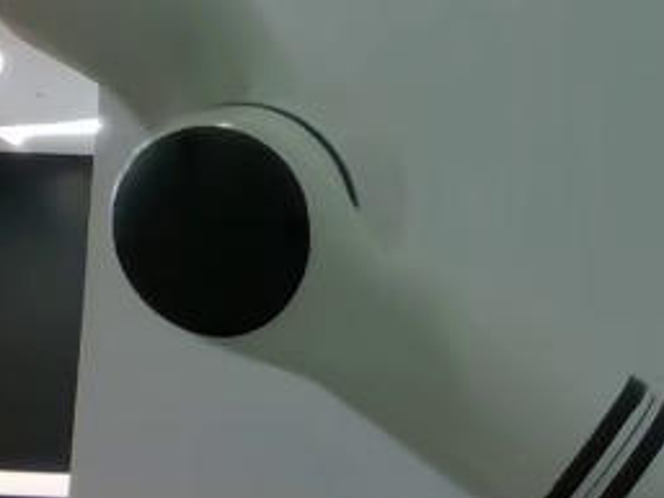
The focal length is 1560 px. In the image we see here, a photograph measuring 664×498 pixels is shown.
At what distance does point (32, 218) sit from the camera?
3.298 meters

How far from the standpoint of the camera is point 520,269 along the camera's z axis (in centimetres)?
71.3

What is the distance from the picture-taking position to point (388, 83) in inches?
28.76

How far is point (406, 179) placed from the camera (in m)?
0.727

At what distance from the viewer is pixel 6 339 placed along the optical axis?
3287mm

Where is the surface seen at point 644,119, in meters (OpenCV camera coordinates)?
(0.144, -0.060, 0.709)

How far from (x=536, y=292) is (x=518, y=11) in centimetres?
13.2

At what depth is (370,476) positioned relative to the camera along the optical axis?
2.336ft

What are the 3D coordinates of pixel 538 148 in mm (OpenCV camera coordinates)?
(95, -47, 716)

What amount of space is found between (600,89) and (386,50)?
10.2cm

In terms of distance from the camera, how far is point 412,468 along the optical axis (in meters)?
0.709

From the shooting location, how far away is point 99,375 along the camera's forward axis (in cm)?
73.8

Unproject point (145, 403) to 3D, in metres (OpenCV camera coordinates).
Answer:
(-0.085, 0.071, 0.733)

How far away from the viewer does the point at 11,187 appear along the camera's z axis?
3311mm
